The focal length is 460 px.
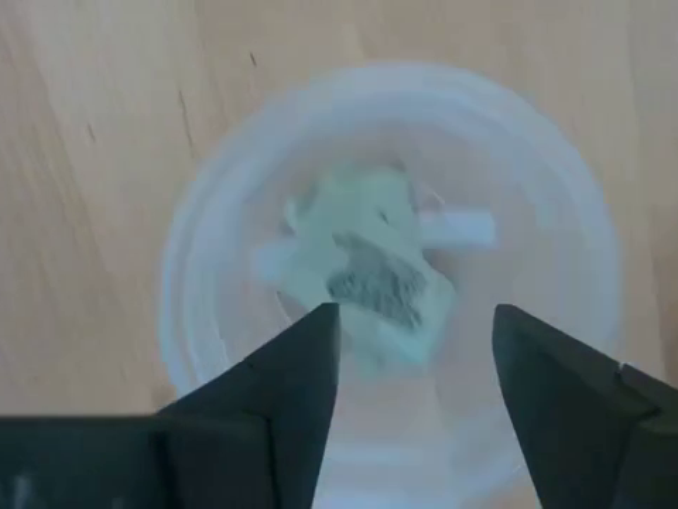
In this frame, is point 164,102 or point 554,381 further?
point 164,102

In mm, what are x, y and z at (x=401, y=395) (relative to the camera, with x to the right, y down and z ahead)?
(23, 50, 162)

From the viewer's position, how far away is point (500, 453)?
0.168m

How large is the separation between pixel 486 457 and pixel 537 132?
0.121 metres

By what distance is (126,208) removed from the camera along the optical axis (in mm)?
145

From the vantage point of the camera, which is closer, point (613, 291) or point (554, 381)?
point (554, 381)

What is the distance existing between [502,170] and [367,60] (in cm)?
5.8

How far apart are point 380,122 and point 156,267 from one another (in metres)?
0.085

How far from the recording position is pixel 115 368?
0.152 metres

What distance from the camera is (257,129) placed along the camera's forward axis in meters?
0.144

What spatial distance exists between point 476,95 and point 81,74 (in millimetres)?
121

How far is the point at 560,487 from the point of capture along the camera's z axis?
0.075m

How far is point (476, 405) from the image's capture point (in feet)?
0.541

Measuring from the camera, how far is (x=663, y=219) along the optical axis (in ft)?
0.526

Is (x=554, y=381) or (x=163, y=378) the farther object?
(x=163, y=378)

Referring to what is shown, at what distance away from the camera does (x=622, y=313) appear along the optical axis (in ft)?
0.540

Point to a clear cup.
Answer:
[209, 212]

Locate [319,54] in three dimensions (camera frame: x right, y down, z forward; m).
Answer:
(-0.006, -0.062, 0.142)
